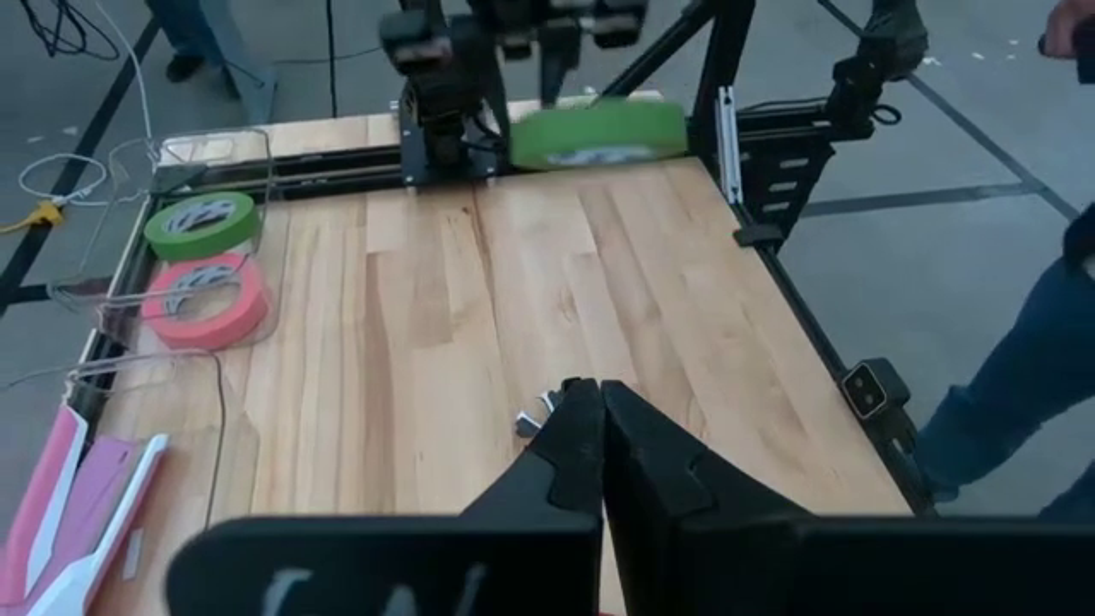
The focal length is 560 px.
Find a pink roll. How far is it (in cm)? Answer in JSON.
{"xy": [214, 332], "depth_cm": 56.6}
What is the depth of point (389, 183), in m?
0.75
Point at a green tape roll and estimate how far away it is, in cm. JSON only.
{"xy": [211, 221], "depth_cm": 66.0}
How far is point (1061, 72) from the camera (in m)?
2.78
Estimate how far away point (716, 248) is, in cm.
69.3
